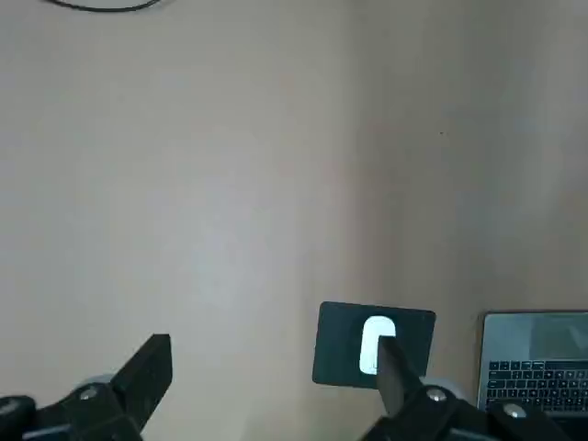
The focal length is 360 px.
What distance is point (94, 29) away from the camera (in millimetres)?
565

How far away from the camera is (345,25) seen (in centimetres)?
55.7

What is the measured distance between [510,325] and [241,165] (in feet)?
1.805

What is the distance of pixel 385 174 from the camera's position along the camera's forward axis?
0.594 m

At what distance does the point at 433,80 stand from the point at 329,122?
17.8 centimetres

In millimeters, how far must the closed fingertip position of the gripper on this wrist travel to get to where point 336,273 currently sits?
476

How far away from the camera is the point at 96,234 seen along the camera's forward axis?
62.0cm

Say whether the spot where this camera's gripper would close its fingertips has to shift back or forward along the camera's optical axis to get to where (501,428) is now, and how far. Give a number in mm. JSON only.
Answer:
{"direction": "back", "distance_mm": 70}

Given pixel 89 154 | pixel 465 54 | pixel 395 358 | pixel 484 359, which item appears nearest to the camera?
pixel 395 358

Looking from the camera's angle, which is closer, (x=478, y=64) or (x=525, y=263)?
(x=478, y=64)

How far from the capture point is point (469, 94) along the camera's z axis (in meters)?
0.570

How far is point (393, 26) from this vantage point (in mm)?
555

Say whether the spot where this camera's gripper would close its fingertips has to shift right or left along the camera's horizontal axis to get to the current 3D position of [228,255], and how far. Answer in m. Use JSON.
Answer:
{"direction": "left", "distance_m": 0.109}

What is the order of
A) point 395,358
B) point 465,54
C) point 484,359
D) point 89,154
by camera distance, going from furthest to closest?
point 484,359 > point 89,154 > point 465,54 > point 395,358

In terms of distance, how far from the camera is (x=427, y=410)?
0.089m

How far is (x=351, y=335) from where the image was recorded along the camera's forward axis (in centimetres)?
64.1

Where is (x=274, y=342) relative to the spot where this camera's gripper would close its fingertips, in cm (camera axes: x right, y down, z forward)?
(-3.1, 16.1, 49.1)

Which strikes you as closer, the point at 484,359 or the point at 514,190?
the point at 514,190

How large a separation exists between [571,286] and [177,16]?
2.627 feet

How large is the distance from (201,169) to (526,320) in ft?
2.056

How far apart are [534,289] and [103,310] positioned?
77.0 centimetres

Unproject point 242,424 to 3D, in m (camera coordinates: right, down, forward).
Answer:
(-0.102, 0.379, 0.676)

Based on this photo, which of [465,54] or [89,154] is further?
[89,154]

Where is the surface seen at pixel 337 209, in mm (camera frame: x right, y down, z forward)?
(71, -28, 605)

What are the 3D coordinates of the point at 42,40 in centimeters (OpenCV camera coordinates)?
(-40.7, -29.7, 56.9)

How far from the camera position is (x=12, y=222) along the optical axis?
2.033 feet

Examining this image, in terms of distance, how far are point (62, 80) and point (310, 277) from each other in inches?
20.70
